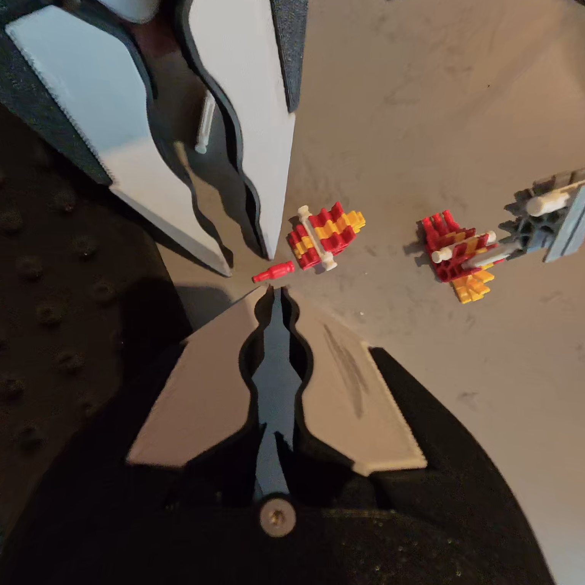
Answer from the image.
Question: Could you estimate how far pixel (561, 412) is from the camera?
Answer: Looks like 16.8 centimeters.

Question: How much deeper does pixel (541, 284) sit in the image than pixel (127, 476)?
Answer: Looks like 12.5 centimeters.

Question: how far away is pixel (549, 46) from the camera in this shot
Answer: Close to 21.4 centimeters.

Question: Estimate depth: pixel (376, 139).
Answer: The camera is 18.7 centimeters from pixel (376, 139).

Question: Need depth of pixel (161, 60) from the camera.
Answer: The camera is 17.9 centimeters from pixel (161, 60).

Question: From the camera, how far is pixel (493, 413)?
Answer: I'd say 16.3 centimeters.

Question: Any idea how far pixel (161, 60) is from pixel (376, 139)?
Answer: It comes to 12.6 centimeters.

